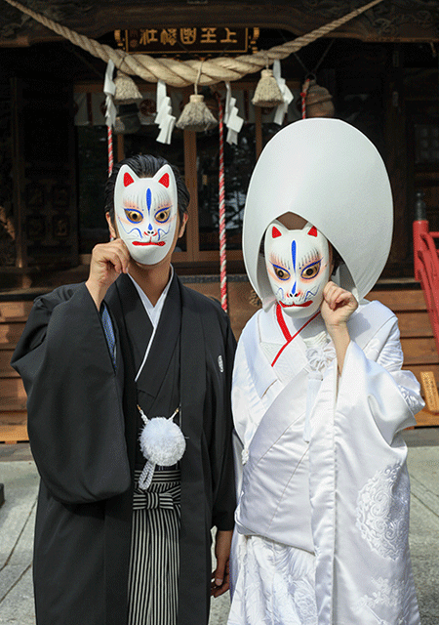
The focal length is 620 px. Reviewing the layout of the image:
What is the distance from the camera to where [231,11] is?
20.2 ft

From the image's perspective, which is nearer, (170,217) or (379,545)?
(379,545)

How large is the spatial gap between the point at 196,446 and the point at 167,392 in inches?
7.5

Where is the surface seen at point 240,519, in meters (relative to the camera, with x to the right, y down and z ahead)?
(0.06, 0.62, 1.84)

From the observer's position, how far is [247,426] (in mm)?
1877

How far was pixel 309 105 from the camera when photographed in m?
6.54

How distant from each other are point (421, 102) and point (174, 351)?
6795mm

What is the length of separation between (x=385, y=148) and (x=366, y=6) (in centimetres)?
213

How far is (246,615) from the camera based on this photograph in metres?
1.83

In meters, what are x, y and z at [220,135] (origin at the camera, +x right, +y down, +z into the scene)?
(0.01, -1.66, 5.80)

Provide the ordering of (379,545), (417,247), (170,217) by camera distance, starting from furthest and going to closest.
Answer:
(417,247), (170,217), (379,545)

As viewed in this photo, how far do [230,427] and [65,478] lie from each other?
1.85 feet

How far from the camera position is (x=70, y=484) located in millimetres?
1725

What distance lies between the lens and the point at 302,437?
1.71 metres

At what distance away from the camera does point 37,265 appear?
7.68 meters

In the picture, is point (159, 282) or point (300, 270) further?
point (159, 282)

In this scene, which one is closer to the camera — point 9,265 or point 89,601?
point 89,601

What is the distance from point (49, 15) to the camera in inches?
230

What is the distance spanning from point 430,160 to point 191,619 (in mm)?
7009

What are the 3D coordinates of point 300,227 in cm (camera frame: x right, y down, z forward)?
(23, -24, 176)

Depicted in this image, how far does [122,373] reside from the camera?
5.97 feet

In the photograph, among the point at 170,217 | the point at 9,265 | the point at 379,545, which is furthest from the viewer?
the point at 9,265

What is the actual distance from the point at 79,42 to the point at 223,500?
4.99 meters
